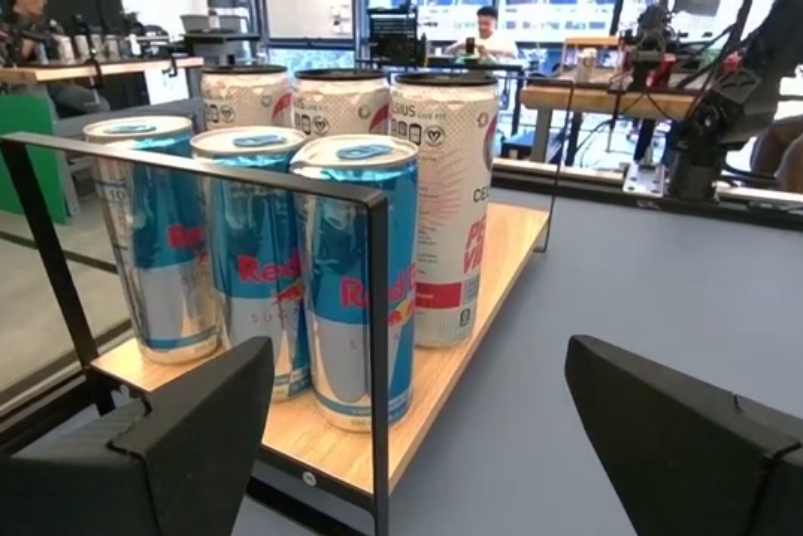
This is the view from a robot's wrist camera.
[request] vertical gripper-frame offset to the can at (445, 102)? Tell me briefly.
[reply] Should be 0.054 m up.
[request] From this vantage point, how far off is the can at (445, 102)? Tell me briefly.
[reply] 0.235 m or so.
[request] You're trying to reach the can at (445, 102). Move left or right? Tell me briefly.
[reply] Right.
